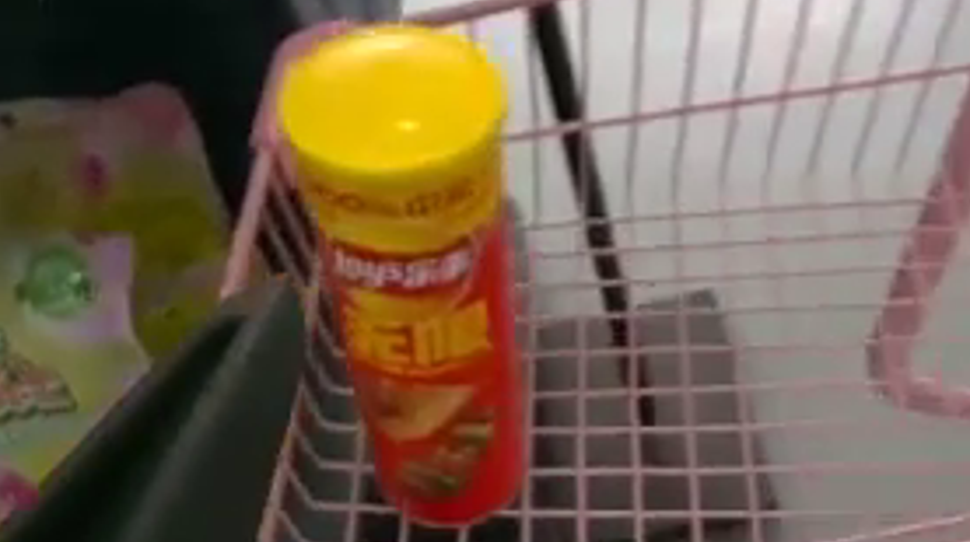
Tell me the distance from the viewpoint to the can.
=> Close to 35.3 centimeters.
the can how wide
=> I'd put it at 6.4 centimeters.
